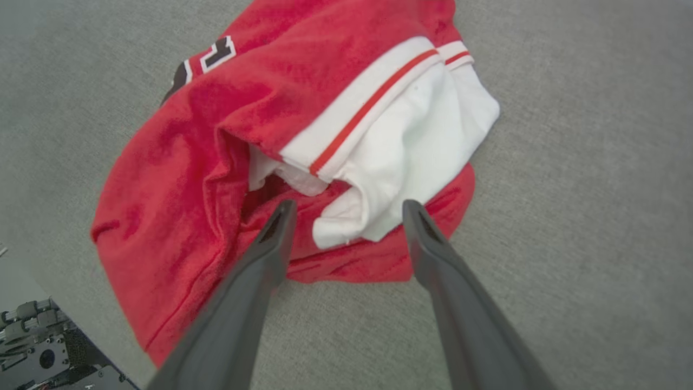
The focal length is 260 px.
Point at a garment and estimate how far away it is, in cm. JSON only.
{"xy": [325, 70], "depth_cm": 10.8}
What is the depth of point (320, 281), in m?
0.148
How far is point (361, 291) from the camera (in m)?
0.145
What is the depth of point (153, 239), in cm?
9.3
